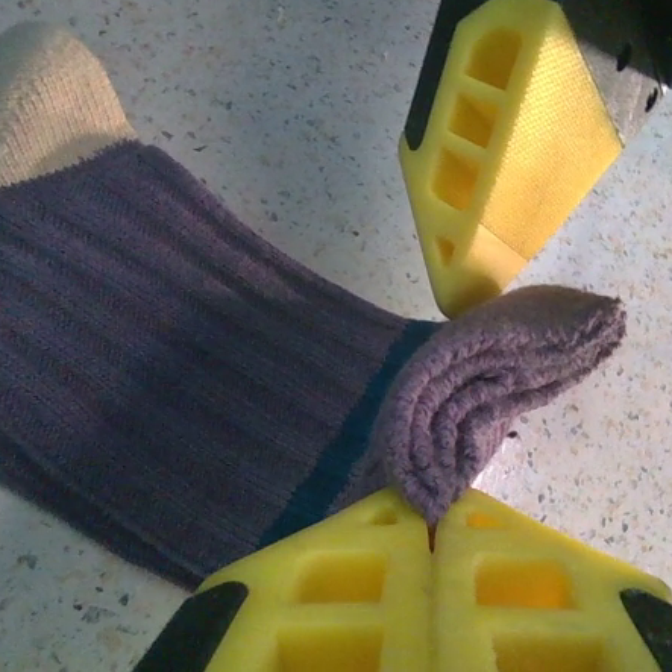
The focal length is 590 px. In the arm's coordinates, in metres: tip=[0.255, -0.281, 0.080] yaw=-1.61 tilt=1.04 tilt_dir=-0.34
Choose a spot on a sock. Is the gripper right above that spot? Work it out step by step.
Sock: pixel (147, 372)
Where the gripper would land: (308, 561)
Offset right in the picture ≈ -0.047 m
Offset up in the picture ≈ 0.041 m
Picture right, in the arm's axes = (cos(yaw), sin(yaw)) = (cos(-1.61), sin(-1.61)) = (-0.039, -0.999)
Picture up, in the arm's axes = (-sin(yaw), cos(yaw)) = (0.999, -0.039)
Move = offset right × picture right + offset up × picture up = -0.047 × (-0.039, -0.999) + 0.041 × (0.999, -0.039) = (0.043, 0.045) m
Goal = tip + move = (0.255, -0.281) + (0.043, 0.045) = (0.298, -0.236) m
Length of the move = √(0.043² + 0.045²) = 0.062 m
Lined up (within 0.02 m)? 0.062 ≥ 0.02, so no
